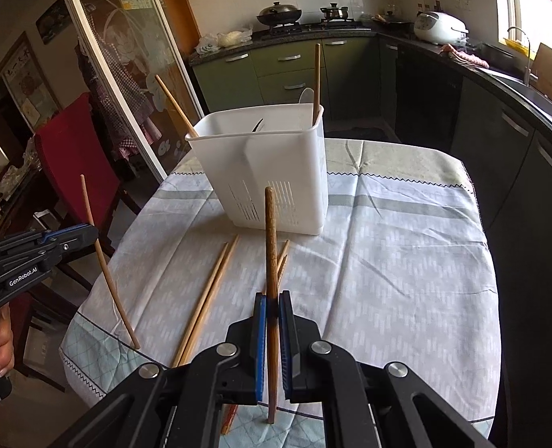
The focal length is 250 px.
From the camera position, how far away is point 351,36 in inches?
47.97

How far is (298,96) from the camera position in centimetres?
159.3

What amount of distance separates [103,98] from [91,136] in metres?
0.194

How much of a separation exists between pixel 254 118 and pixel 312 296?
0.703ft

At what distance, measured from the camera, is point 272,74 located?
145.8cm

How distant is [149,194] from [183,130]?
2.436 ft

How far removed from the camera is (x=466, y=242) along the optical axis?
0.262 metres

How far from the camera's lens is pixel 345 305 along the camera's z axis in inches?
9.98

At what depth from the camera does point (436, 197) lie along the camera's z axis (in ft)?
1.064

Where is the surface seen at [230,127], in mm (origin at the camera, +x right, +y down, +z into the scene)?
(-54, -118, 283)

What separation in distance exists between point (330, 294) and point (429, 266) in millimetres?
130

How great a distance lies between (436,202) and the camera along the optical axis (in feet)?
1.044

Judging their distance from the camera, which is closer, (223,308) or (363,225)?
(223,308)

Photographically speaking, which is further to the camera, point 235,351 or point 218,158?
point 218,158

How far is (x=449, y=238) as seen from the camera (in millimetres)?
275

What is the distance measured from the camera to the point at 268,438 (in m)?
0.174

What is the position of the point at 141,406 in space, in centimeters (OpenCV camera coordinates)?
(-3.7, 5.0, 4.7)

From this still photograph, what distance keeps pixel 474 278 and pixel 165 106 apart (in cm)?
135.2

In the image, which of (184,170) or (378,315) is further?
(184,170)

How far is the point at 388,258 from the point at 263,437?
0.246m

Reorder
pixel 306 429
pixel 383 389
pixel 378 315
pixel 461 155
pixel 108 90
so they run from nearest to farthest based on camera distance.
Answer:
pixel 383 389 < pixel 306 429 < pixel 378 315 < pixel 108 90 < pixel 461 155

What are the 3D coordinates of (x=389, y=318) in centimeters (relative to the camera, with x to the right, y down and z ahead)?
(12.3, 9.9, 23.3)

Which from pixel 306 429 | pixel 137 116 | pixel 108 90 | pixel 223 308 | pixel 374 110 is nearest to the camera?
pixel 306 429
